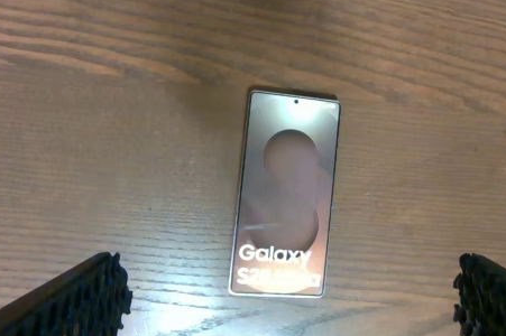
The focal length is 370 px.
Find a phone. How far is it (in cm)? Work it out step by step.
Position in the image: (278, 261)
Opposite edges: (275, 296), (294, 94)
Apparent size = √((294 - 275)² + (296 - 94)²) = 203 px
True size ≈ 16.4 cm
Depth = focal length · true size / apparent size = 370 · 16.4 / 203 = 29.9 cm
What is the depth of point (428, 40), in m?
0.338
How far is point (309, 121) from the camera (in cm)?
30.2
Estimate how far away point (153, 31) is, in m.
0.287
